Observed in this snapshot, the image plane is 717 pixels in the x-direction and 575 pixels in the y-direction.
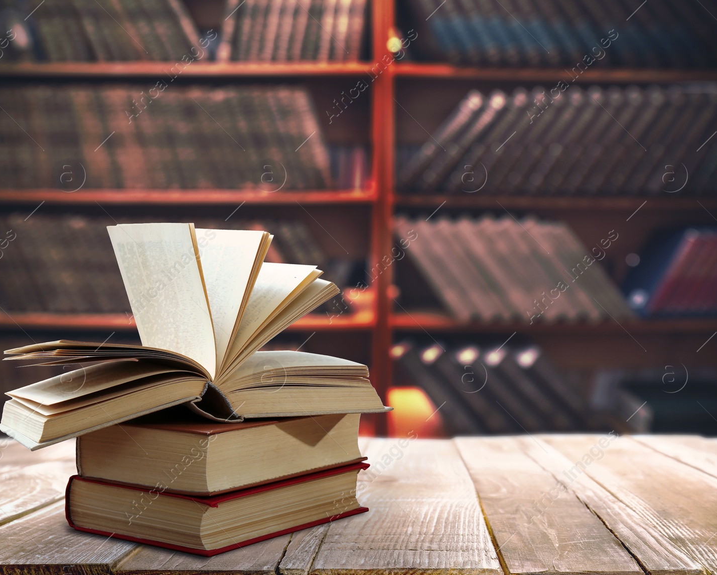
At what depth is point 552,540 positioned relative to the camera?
1.76 feet

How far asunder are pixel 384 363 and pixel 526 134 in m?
0.88

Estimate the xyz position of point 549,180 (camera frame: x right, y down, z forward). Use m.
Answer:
(0.63, -0.35, 2.12)

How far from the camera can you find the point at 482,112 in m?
2.10

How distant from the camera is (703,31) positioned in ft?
6.92

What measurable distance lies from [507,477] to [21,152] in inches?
78.7

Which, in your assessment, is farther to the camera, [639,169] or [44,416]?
[639,169]

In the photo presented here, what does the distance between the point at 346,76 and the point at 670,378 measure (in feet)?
5.37

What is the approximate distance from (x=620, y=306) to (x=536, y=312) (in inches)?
11.3

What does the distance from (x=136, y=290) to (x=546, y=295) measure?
5.58 feet

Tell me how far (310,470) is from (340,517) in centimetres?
5

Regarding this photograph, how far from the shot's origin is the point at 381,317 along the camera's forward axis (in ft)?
7.08

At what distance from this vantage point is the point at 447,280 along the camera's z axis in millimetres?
2107

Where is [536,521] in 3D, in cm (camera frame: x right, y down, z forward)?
(16, 21, 58)

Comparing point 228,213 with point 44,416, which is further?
point 228,213

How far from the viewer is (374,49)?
2128 millimetres

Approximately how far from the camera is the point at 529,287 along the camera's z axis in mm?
2098

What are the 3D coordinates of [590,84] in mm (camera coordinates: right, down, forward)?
(809, -708, 2243)

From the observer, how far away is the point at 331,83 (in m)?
2.36

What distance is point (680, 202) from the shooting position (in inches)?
84.4
